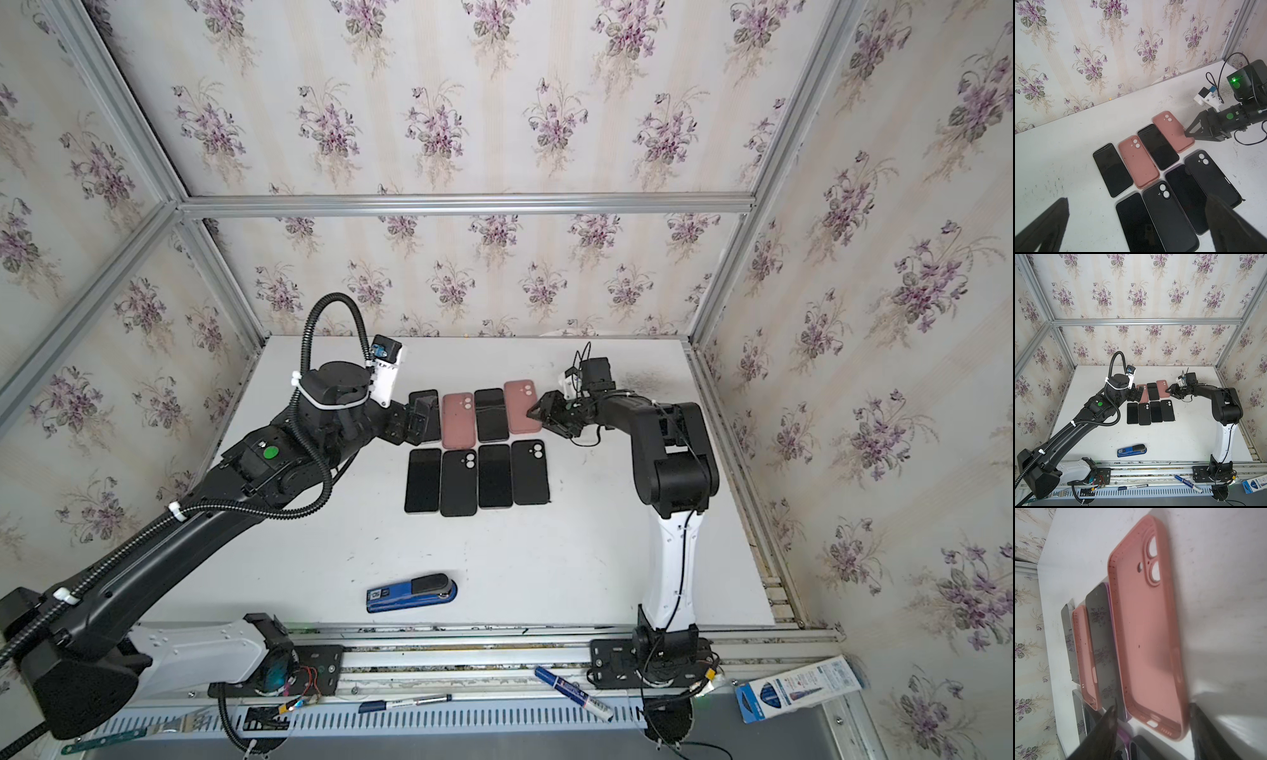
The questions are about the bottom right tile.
the bare black phone at pixel (1101, 638) lateral position vs fingertips (cm; positive means right):
-6.5
tool tip to the bare black phone at pixel (1101, 638) along axis (cm):
9.6
